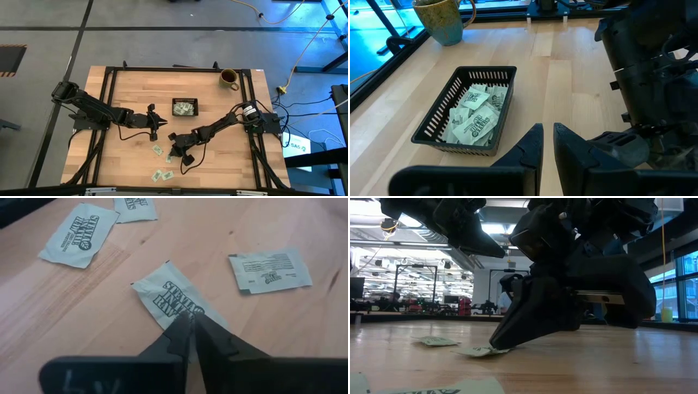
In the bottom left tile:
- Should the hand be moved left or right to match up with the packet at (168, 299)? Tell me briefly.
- Left, judging by the image.
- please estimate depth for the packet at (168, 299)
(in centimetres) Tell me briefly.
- The packet at (168, 299) sits about 8.8 cm away.
